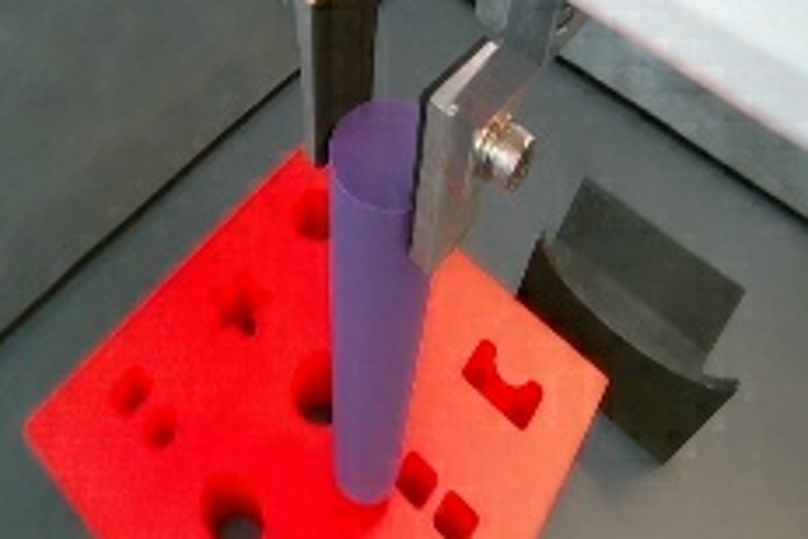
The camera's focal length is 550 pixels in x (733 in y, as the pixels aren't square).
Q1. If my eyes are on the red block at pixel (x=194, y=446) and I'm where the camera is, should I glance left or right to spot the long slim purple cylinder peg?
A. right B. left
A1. A. right

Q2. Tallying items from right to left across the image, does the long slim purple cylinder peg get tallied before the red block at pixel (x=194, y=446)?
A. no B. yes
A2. B. yes

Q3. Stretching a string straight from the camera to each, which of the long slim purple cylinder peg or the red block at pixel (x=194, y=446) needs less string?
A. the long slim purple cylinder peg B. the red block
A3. A. the long slim purple cylinder peg

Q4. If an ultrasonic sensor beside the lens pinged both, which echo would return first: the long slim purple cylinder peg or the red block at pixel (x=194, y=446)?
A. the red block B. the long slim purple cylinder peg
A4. B. the long slim purple cylinder peg

